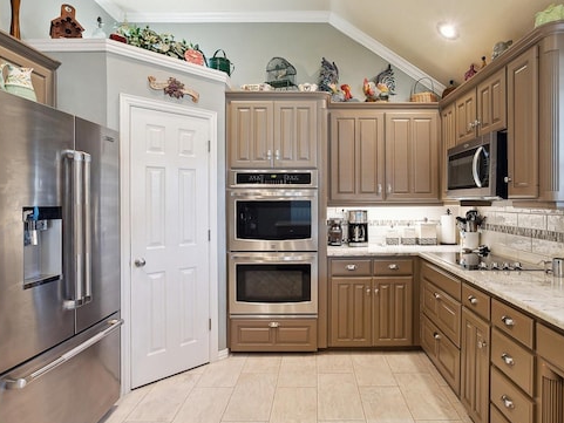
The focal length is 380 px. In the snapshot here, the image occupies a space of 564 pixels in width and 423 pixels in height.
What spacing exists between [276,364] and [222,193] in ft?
5.07

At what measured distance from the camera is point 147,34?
2.87 meters

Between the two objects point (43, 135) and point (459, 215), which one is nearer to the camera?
point (43, 135)

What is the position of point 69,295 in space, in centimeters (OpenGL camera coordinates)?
(-112, -44, -201)

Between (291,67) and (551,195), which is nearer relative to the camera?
(551,195)

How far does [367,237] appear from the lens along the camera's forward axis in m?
3.93

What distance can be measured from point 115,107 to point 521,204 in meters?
2.83

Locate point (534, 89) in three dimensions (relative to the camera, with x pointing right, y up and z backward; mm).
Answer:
(1453, 704, -2129)

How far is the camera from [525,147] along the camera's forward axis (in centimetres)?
223

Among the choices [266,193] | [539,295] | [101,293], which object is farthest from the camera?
[266,193]

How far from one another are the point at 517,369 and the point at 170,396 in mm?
2212

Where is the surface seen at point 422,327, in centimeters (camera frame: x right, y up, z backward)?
(124, -102, -332)

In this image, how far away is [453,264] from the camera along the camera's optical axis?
8.82 ft

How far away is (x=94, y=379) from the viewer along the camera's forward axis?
2.29 metres

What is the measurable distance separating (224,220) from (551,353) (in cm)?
249

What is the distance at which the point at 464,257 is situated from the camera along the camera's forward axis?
8.62 feet

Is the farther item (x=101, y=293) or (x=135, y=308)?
(x=135, y=308)

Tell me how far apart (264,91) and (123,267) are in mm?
1887

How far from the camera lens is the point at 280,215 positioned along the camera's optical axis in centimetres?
339

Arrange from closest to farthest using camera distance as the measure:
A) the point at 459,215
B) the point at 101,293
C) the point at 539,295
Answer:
the point at 539,295
the point at 101,293
the point at 459,215

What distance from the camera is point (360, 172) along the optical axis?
373 cm

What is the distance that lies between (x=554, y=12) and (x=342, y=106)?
6.14 ft

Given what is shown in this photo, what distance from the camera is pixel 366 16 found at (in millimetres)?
3561
